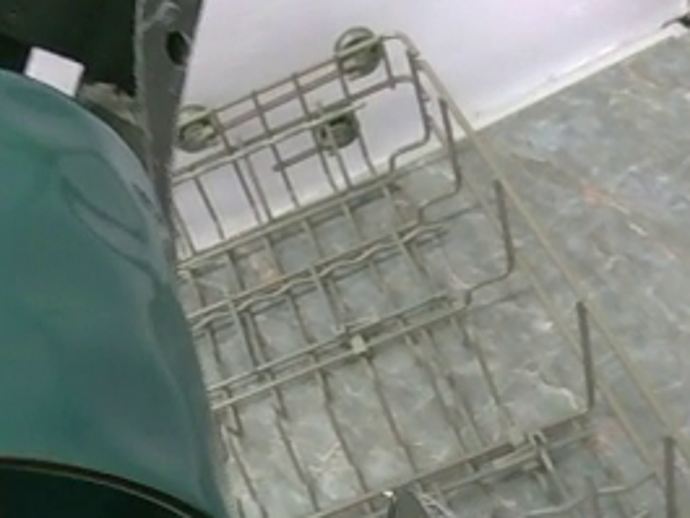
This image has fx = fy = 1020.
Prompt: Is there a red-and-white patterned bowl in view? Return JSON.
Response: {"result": false}

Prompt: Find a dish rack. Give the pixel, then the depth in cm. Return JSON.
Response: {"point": [423, 350], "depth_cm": 61.6}

